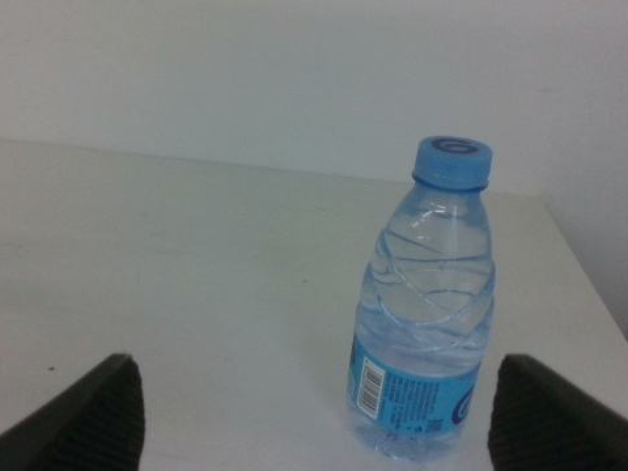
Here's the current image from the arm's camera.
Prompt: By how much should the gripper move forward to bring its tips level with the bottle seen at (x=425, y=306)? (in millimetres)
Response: approx. 135 millimetres

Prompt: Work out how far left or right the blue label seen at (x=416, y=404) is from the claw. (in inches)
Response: right 2.1 inches

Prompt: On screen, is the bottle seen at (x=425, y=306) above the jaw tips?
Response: yes

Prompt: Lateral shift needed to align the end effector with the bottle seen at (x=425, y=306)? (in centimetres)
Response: right 5.4 centimetres

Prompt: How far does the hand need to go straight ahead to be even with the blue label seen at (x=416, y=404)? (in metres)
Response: approx. 0.134 metres

